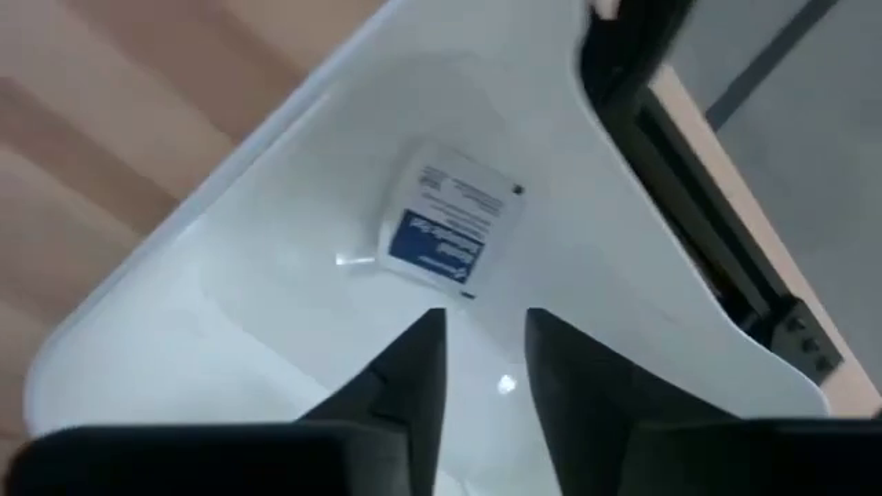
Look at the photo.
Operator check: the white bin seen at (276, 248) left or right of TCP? Easy: left.
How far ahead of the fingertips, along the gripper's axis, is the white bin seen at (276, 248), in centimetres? The white bin seen at (276, 248): 6 centimetres.
